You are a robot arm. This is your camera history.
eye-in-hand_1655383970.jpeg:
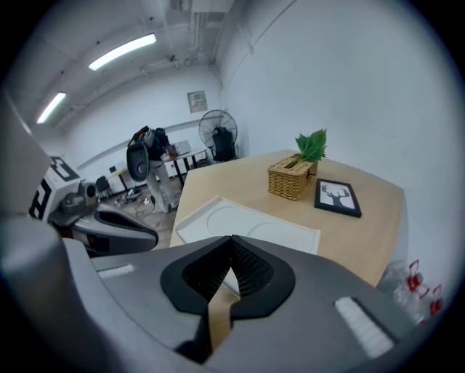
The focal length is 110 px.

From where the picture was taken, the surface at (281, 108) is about 94.3cm away.
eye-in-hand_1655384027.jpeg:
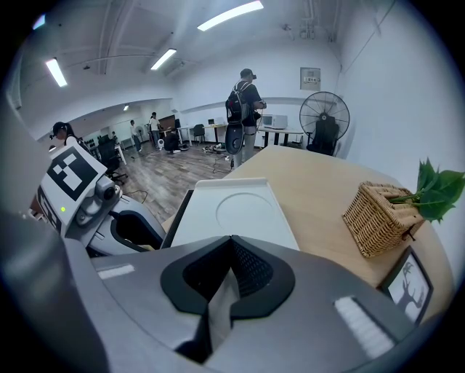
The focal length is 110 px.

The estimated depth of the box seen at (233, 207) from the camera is 15.8cm.
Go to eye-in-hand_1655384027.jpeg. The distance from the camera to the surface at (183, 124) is 443.4cm.
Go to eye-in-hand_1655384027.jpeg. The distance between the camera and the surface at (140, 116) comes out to 372.6cm.
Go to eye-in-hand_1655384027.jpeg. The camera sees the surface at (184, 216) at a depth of 14.6cm.
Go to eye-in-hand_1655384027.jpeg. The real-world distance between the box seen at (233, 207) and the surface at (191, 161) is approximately 286.1cm.
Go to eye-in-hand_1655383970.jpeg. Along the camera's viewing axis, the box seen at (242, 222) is 21.0cm out.
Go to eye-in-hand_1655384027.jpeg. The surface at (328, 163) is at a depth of 46.1cm.
